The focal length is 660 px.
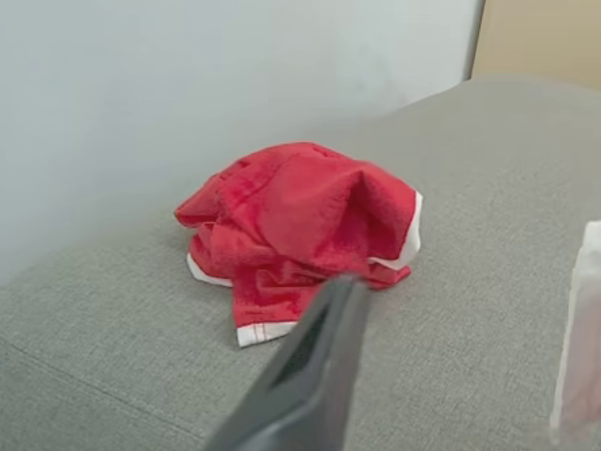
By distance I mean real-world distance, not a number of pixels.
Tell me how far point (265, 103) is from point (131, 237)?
0.536 m

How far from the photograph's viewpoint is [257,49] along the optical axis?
3.246 feet

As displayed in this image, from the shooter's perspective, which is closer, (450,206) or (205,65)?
(450,206)

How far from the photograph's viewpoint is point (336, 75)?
45.82 inches

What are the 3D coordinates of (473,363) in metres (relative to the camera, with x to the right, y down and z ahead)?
(0.110, 0.090, 0.416)

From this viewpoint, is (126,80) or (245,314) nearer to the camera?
(245,314)

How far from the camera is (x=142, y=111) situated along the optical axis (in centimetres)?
87.4

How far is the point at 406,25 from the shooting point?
1.295 meters

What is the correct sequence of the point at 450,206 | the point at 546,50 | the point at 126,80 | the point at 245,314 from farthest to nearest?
the point at 546,50, the point at 126,80, the point at 450,206, the point at 245,314

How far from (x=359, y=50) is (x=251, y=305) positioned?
33.39 inches

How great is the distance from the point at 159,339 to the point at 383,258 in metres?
0.149

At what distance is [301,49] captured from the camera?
106.9cm

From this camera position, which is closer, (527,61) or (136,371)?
(136,371)

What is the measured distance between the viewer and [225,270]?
47.3 centimetres

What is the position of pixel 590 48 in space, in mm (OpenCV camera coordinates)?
(650, -411, 1405)

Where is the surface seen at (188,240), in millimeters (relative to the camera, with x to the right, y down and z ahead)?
(-80, 11, 538)

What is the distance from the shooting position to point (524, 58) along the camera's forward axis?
4.906ft

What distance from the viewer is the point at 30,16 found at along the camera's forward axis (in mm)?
721

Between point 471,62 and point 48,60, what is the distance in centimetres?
107.3

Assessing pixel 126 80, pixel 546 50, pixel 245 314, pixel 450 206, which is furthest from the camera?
pixel 546 50

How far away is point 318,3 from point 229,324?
737 mm

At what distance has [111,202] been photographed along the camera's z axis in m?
0.884

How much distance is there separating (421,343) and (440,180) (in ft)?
0.819
